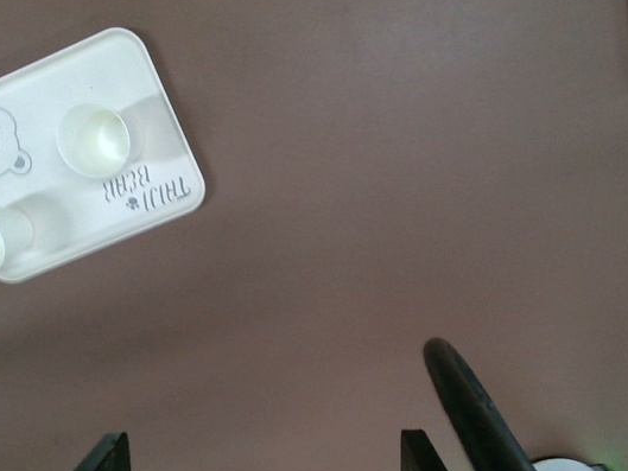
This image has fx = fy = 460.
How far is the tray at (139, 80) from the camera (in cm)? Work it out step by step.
True size ≈ 22.6 cm
Opposite edges: (8, 74), (87, 254)
Size in pixels = √((87 - 8)² + (254 - 74)²) = 197 px
Distance = focal length · true size / size in pixels = 460 · 22.6 / 197 = 52.8 cm
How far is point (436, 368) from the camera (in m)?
0.128
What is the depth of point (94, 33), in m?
0.517
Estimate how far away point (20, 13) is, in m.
0.511
